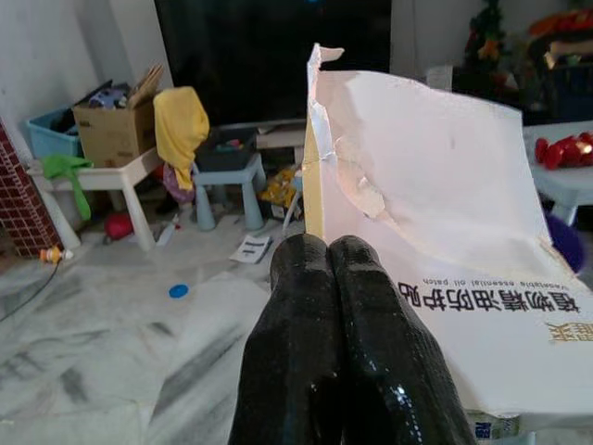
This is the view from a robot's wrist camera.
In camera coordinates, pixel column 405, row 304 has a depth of 7.0 centimetres.
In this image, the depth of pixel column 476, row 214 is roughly 15.3 centimetres.
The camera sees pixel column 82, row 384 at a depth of 112.5 centimetres.
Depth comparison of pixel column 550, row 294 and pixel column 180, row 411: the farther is pixel column 180, row 411.
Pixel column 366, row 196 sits 13.6 centimetres from the camera.
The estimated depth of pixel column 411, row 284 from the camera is 11.8 centimetres.
